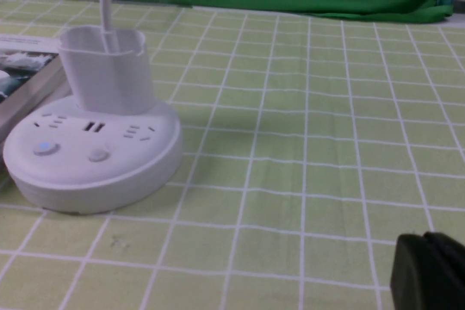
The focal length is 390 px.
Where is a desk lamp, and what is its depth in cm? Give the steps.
Pixel: (92, 148)
Edge pixels: (20, 191), (151, 75)
Size in the image = √((151 - 20)² + (191 - 75)²) = 175 px
Real size ≈ 13.2 cm
Distance from the camera = focal length · real size / size in the image = 390 · 13.2 / 175 = 29.4 cm
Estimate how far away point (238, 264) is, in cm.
26.6
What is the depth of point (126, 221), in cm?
28.9
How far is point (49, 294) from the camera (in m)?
0.243
